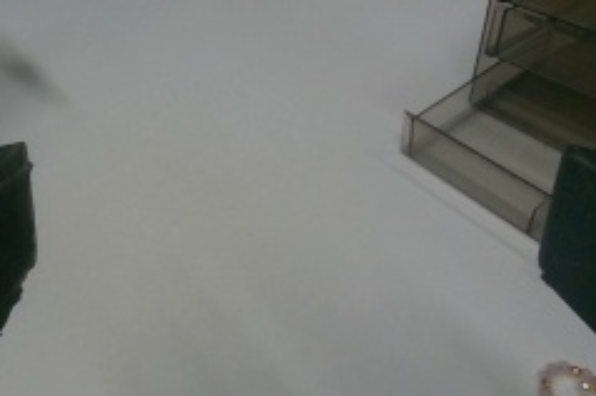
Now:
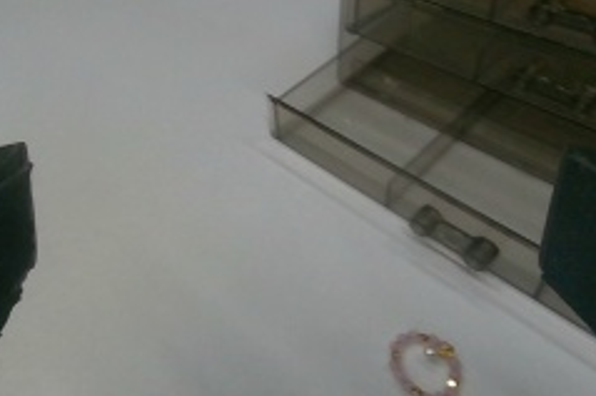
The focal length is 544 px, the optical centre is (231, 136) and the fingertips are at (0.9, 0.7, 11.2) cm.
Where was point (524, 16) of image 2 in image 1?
out of view
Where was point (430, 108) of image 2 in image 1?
[572, 137]
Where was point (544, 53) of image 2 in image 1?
out of view
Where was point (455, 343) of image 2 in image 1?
out of view
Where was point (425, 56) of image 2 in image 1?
[572, 83]
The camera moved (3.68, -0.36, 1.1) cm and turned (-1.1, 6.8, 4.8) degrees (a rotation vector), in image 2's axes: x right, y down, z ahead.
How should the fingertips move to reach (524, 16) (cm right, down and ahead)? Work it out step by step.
Same point in image 1: out of view, so can't triangulate
Estimated depth ~ 23.1 cm
Right of the camera ~ 12.6 cm
Down from the camera ~ -5.2 cm
From the fingertips = (right, down, depth) - fingertips = (12.6, -5.2, 23.1) - (0.9, 0.7, 11.2) = (11.7, -5.9, 11.9) cm
Between the fingers? no
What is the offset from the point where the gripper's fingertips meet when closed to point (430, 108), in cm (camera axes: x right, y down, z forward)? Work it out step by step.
Same point in image 1: (572, 137)
Lens distortion: small
Corrected for the turn = (572, 137) rotated by (1.1, -6.8, -4.8) degrees = (487, 103)
Disparity in x = 487 - 430 = 57 px
Pixels from centre = 487 - 231 = 256 px
Depth = (focal length * move right - pixels from centre * move ahead) / disparity = (544 * 3.68 - 256 * 1.1) / 57 = (2001.92 - 281.6) / 57 = 1720.32 / 57 = 30.2 cm
Right of the camera = (x - centre x) * depth / focal length = (430 - 231) * 30.2 / 544 = 11.0 cm
Down from the camera = (y - centre y) * depth / focal length = (108 - 136) * 30.2 / 544 = -1.6 cm
From the fingertips = (right, down, depth) - fingertips = (11.0, -1.6, 30.2) - (0.9, 0.7, 11.2) = (10.1, -2.3, 19.0) cm
Between the fingers? no
